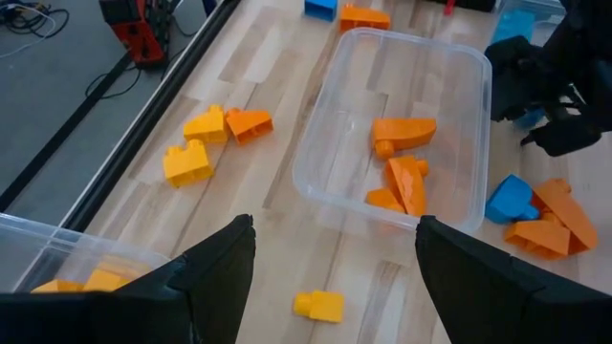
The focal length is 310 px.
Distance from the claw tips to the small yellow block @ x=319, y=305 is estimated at 28.7 centimeters.
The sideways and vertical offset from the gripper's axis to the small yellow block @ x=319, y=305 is 0.2 centimeters right and 21.3 centimeters down.
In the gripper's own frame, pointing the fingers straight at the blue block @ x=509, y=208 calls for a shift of 25.7 centimeters right and 12.7 centimeters down.
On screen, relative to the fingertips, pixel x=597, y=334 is lower.
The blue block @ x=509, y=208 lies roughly 39.7 centimeters from the fingertips.
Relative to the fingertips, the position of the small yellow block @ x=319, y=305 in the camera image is lower.
